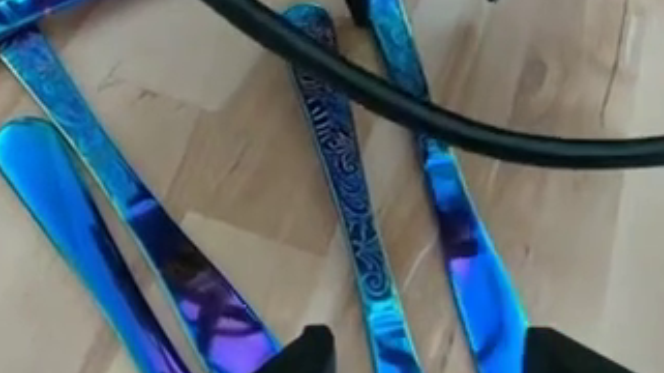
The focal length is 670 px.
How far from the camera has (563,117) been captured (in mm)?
237

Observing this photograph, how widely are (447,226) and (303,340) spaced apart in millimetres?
119

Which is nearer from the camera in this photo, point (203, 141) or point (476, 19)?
point (203, 141)

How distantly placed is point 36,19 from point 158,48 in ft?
0.127

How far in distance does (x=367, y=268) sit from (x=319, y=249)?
16 millimetres

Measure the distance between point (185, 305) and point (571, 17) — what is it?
18.3 centimetres

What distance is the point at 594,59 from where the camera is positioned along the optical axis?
25.3cm

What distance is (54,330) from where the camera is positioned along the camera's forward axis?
181 millimetres

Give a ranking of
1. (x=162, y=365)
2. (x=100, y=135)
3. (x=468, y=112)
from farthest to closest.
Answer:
(x=468, y=112) > (x=100, y=135) > (x=162, y=365)

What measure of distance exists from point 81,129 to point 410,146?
10.3 centimetres

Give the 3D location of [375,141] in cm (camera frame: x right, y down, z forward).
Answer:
(1.5, -1.4, 22.3)

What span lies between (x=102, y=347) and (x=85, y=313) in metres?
0.011

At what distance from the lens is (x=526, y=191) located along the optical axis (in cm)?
22.0

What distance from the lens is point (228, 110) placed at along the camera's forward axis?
0.221 metres

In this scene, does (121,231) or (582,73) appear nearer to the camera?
(121,231)

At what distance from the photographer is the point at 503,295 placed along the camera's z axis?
0.656ft

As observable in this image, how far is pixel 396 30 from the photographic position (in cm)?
24.3

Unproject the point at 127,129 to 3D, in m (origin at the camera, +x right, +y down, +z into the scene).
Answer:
(-0.064, -0.017, 0.214)

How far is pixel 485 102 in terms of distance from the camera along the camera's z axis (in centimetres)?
23.6

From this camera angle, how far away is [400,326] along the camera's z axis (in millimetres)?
191

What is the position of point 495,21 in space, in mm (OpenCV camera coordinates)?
(62, -62, 255)

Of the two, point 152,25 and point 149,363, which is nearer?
point 149,363

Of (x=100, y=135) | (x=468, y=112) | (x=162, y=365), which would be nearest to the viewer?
(x=162, y=365)
